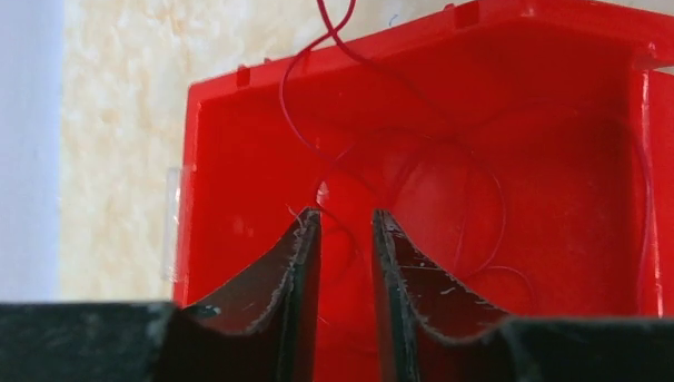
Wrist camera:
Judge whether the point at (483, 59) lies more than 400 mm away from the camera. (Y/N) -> N
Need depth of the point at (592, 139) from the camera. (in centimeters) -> 17.6 cm
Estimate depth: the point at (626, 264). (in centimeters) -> 16.7 cm
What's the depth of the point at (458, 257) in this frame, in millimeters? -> 204 mm
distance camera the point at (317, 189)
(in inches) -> 9.7 in
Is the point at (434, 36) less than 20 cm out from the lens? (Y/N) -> Y
